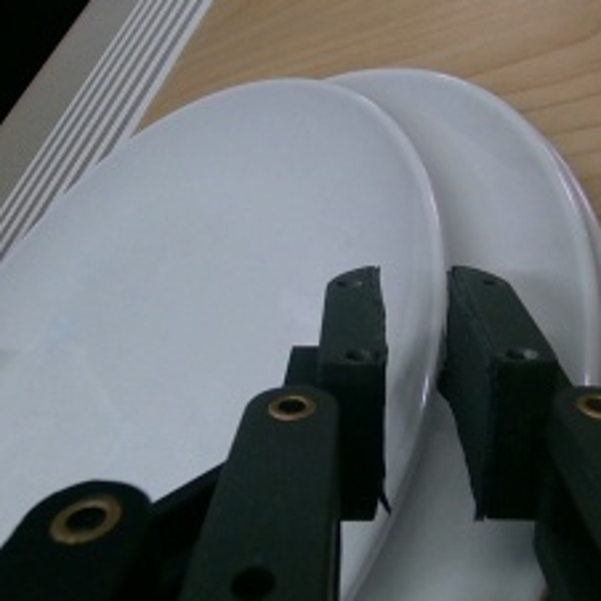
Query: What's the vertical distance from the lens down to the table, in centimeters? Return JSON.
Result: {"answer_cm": 11}
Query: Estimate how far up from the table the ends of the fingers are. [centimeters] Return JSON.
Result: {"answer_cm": 3}
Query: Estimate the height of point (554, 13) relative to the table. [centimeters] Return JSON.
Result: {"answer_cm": 0}
